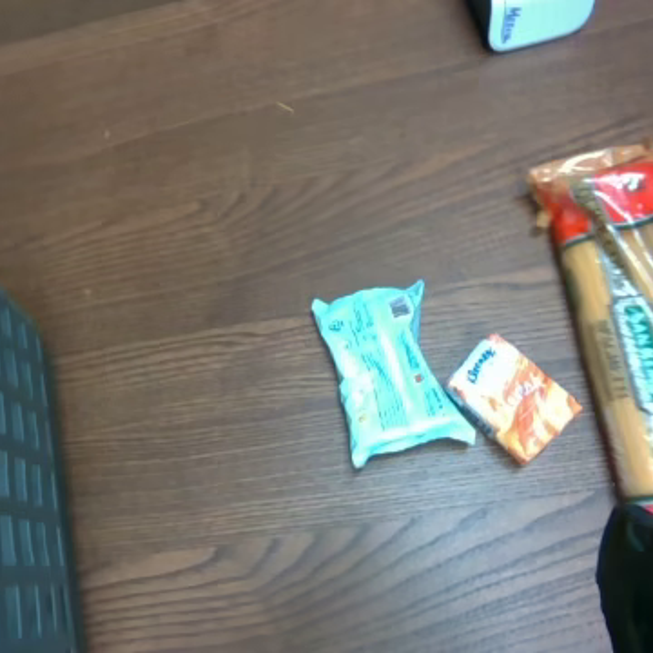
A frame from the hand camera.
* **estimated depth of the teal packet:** 39.1 cm
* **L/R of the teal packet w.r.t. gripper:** right
